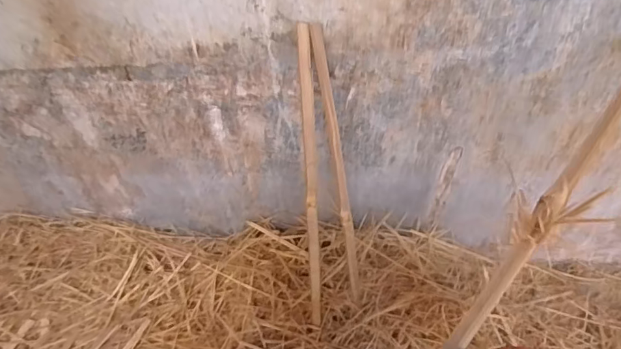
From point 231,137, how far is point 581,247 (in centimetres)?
79.7

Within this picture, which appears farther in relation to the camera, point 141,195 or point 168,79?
point 141,195

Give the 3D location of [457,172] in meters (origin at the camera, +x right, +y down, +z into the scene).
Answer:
(0.272, -0.004, 0.843)

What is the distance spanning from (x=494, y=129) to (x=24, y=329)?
3.389 ft

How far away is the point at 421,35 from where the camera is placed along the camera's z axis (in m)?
0.641

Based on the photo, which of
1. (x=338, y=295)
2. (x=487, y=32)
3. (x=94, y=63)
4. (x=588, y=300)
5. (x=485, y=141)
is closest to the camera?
(x=487, y=32)

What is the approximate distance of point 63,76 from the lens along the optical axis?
0.723 metres

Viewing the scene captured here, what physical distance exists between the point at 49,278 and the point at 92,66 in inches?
21.53

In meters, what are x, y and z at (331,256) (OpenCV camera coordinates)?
(0.042, 0.163, 0.915)

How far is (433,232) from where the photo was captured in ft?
2.973

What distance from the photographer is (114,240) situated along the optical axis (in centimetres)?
101.2

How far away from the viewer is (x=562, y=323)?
3.124ft

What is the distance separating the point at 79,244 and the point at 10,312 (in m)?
0.194

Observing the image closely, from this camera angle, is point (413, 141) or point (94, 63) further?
point (413, 141)

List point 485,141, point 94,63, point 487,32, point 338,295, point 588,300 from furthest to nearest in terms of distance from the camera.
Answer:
point 588,300, point 338,295, point 485,141, point 94,63, point 487,32

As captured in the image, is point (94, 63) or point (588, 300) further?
point (588, 300)

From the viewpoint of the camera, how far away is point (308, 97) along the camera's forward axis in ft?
2.242

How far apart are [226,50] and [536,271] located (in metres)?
0.808

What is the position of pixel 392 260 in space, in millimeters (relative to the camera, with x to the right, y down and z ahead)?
(162, 168, 899)

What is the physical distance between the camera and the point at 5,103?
2.548 ft

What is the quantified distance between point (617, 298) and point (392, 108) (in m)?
0.695

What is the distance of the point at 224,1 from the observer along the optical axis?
61.8 cm

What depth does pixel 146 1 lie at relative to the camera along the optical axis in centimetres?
62.4
